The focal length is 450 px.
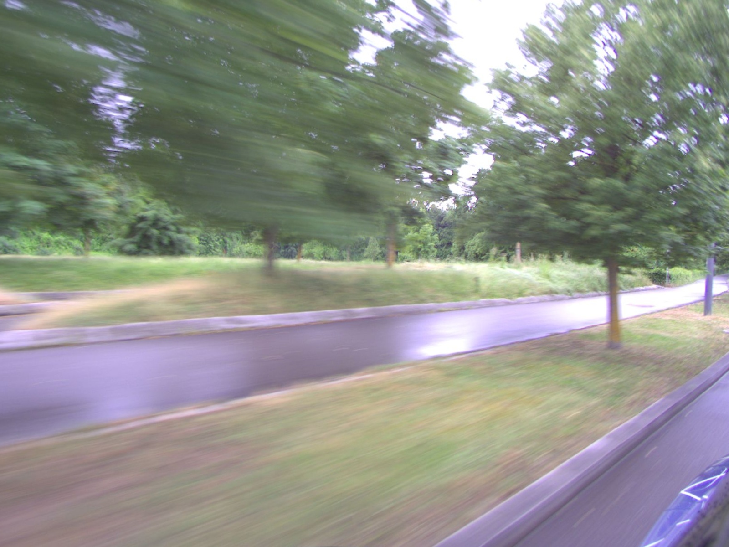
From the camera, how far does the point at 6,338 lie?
19.2 ft

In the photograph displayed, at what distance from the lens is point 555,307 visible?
14.9 meters

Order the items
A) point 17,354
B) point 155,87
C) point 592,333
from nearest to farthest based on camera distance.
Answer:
1. point 155,87
2. point 17,354
3. point 592,333

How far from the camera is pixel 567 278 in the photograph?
807 inches

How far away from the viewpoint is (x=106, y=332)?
6.72 metres

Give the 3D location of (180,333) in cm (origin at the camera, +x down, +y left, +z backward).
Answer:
(98, 311, -747)

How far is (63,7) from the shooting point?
3.38ft

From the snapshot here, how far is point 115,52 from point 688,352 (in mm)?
9450

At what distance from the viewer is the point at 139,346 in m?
6.46

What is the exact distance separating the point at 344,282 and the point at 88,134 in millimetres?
10583

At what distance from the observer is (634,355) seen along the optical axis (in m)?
7.46

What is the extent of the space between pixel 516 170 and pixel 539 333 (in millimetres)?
3142

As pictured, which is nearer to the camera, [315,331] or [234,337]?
[234,337]

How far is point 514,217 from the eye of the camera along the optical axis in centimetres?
795

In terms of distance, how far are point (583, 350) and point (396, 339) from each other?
3.03 meters

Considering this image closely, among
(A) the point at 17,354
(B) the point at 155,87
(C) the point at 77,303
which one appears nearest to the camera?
(B) the point at 155,87

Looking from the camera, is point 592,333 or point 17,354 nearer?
point 17,354

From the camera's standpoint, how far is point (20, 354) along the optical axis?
562cm

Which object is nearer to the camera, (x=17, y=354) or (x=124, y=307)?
(x=17, y=354)

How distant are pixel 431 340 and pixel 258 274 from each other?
4675mm

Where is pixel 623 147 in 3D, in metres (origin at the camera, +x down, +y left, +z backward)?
(-1.97, -4.16, -7.61)

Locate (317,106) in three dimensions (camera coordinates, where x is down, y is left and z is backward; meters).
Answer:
(-0.53, 0.16, -1.49)

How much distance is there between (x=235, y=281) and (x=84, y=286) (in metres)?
3.12
